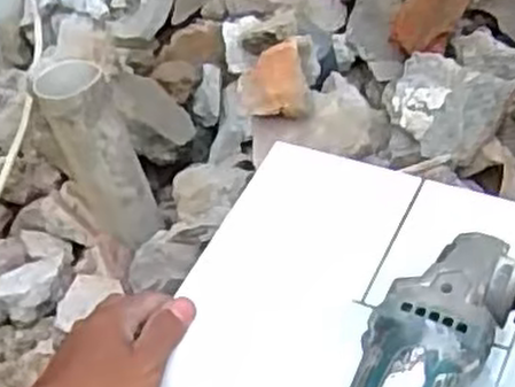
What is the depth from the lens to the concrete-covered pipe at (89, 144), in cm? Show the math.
Edges: (53, 60), (136, 250)
Physical size across the line of sight ≈ 19.4 cm
Apparent size = √((136 − 53)² + (250 − 60)²) = 207 px
Focal length ≈ 860 px
Depth = focal length × physical size / apparent size = 860 × 19.4 / 207 = 80.6 cm
